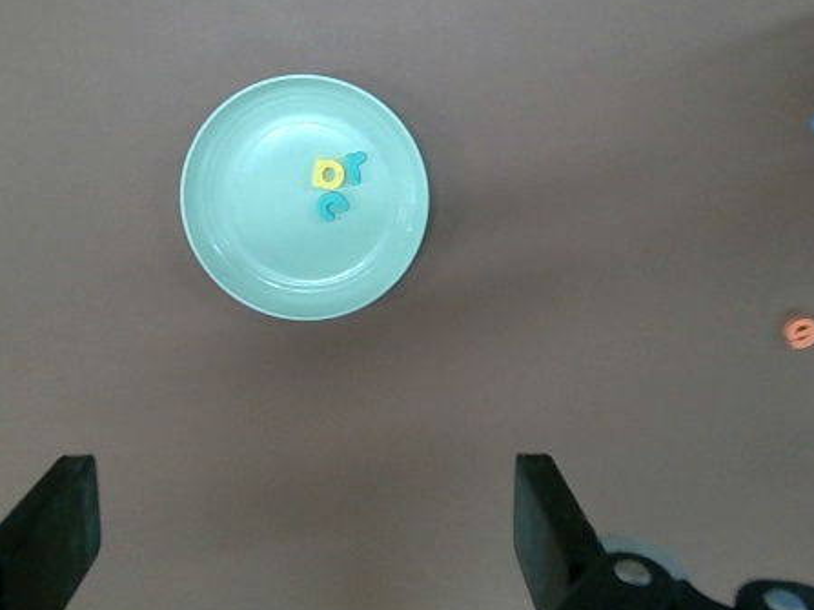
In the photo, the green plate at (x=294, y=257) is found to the left of the gripper.
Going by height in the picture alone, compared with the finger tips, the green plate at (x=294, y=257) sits higher.
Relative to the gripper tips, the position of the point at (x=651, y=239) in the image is higher.
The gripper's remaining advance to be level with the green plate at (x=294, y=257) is 42.5 cm.
